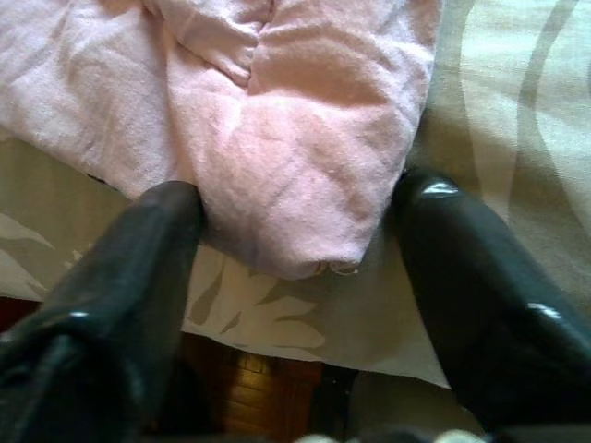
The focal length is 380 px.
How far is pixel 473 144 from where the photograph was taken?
3.51 inches

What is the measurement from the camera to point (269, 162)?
8.4 centimetres

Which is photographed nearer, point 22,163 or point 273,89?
point 273,89

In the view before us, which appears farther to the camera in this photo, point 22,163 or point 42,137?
point 22,163

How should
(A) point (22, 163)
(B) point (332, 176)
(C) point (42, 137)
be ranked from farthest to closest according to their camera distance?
(A) point (22, 163) > (C) point (42, 137) > (B) point (332, 176)

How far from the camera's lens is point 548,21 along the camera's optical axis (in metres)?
0.09

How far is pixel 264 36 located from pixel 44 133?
6.8 centimetres

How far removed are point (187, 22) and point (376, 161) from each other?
0.06 meters

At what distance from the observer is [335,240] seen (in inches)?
3.25

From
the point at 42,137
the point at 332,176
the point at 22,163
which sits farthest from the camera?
the point at 22,163

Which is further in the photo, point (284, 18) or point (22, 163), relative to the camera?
point (22, 163)

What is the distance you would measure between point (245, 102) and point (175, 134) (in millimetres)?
22

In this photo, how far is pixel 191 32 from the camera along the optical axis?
91mm

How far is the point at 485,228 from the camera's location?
0.07 m

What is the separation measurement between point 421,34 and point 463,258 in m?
0.06

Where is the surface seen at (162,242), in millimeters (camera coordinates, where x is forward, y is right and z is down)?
(67, -24, 4)

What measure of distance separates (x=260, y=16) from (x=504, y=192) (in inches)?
2.90

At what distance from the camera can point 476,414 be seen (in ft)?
0.22

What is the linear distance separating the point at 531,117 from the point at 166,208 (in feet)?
0.28

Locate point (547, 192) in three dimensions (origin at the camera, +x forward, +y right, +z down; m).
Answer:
(0.084, 0.059, -0.006)

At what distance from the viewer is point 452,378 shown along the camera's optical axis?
74 millimetres

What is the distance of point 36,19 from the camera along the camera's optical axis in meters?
0.10

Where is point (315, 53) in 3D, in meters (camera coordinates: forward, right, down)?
(0.085, 0.005, -0.038)
